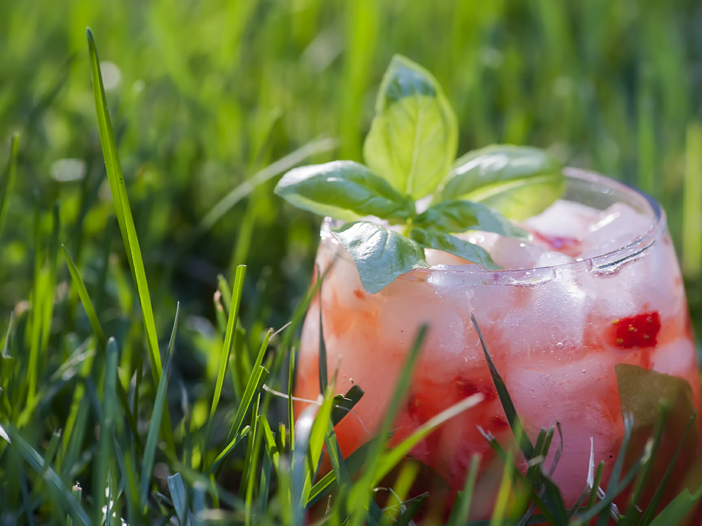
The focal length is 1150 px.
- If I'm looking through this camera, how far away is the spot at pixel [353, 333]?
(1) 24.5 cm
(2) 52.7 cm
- 1
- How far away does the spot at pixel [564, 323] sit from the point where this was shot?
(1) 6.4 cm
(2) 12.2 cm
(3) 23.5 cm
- 3
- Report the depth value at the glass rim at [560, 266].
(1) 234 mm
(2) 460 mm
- 1
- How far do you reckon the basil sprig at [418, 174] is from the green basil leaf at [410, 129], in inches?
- 0.4 in
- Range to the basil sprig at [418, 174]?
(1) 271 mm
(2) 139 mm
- 1
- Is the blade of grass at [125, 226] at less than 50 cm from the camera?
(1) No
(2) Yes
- 2
